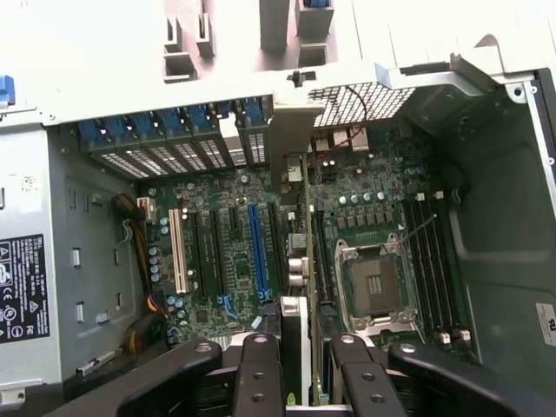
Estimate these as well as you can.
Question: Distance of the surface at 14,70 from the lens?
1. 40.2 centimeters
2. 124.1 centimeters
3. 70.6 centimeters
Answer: 1.

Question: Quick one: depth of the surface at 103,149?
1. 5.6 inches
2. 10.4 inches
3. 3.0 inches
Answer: 2.

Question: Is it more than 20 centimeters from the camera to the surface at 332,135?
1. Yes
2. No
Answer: 1.

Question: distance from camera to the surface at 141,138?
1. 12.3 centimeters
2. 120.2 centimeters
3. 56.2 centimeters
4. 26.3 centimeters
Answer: 4.

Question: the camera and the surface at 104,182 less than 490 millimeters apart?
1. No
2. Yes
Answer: 2.

